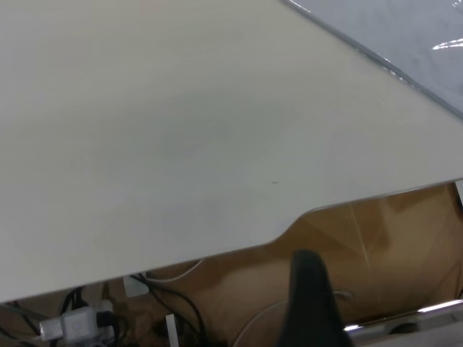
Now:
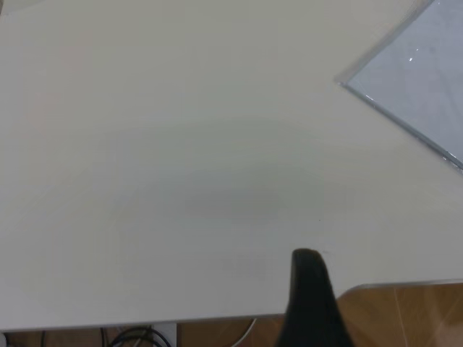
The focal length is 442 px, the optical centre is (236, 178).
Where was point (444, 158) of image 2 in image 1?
[384, 67]
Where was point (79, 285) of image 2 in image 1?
[25, 255]
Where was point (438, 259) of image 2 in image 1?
[382, 172]
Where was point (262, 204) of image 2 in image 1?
[205, 142]
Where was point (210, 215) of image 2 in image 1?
[152, 161]
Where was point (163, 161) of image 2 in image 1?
[91, 107]
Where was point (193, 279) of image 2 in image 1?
[145, 229]
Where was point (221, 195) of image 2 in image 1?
[161, 137]
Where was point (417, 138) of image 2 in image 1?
[356, 47]
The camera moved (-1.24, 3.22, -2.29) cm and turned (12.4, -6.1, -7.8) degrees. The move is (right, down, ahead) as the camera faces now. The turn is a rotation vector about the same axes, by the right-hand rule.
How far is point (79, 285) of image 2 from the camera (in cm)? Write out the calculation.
Match in image 1: (25, 255)
Lens distortion: small
Without the rotation = (25, 255) rotated by (-12.4, 6.1, 7.8) degrees = (55, 325)
Disparity in y = 325 - 285 = 40 px
Pixels from centre = 325 - 178 = 147 px
Depth = (focal length * move down - pixels from centre * move ahead) / disparity = (442 * 3.22 - 147 * (-2.29)) / 40 = (1423.24 - (-336.63)) / 40 = 1759.87 / 40 = 44.0 cm
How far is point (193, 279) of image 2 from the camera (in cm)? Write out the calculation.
Match in image 1: (145, 229)
Lens distortion: small
Without the rotation = (145, 229) rotated by (-12.4, 6.1, 7.8) degrees = (177, 318)
Disparity in y = 318 - 279 = 39 px
Pixels from centre = 318 - 178 = 140 px
Depth = (focal length * move down - pixels from centre * move ahead) / disparity = (442 * 3.22 - 140 * (-2.29)) / 39 = (1423.24 - (-320.6)) / 39 = 1743.84 / 39 = 44.7 cm
